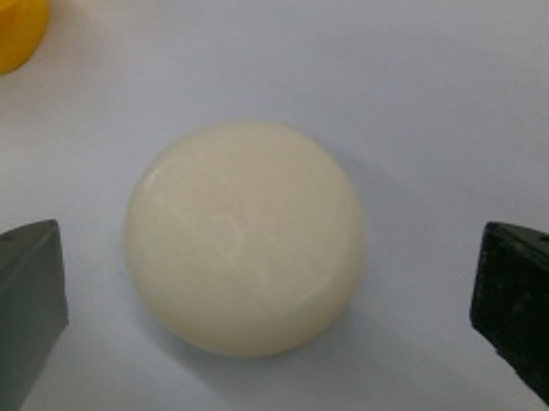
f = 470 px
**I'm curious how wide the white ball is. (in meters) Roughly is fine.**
0.06

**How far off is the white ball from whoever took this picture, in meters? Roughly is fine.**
0.12

